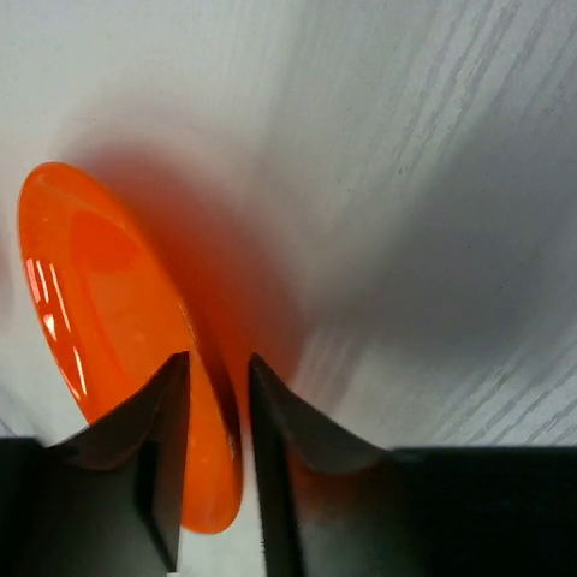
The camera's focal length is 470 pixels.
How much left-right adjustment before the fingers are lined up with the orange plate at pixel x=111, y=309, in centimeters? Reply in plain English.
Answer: For the fingers to line up with the orange plate at pixel x=111, y=309, the hand should shift 4.7 cm left.
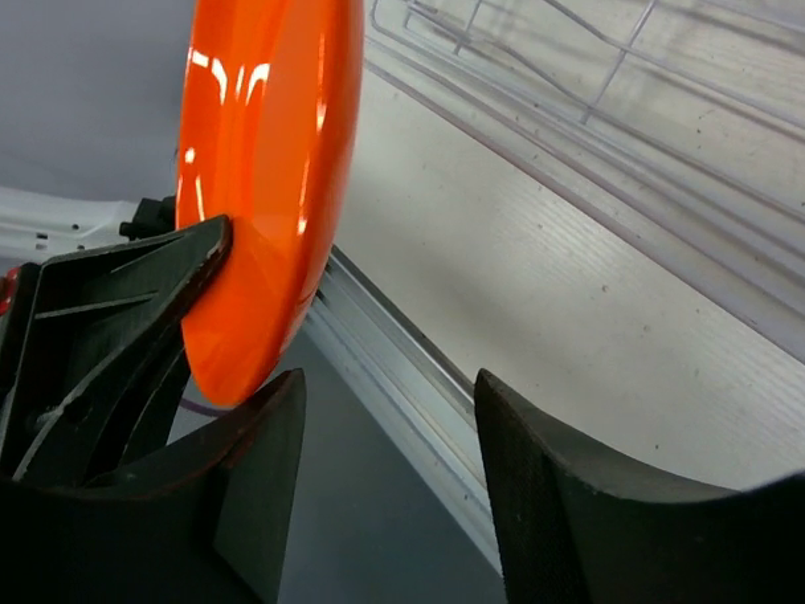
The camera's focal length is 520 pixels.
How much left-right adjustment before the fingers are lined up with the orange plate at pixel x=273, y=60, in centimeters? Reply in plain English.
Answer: For the fingers to line up with the orange plate at pixel x=273, y=60, the hand should shift 3.5 cm left.
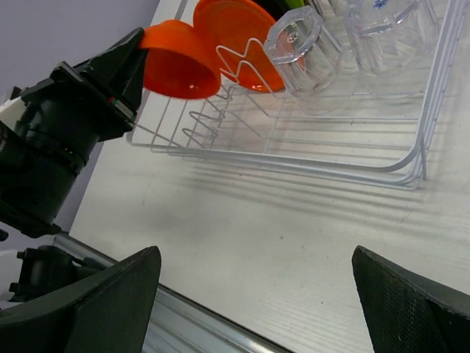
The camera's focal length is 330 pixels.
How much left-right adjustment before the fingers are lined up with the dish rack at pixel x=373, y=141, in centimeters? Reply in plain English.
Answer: For the fingers to line up with the dish rack at pixel x=373, y=141, the hand should shift 12.9 cm right.
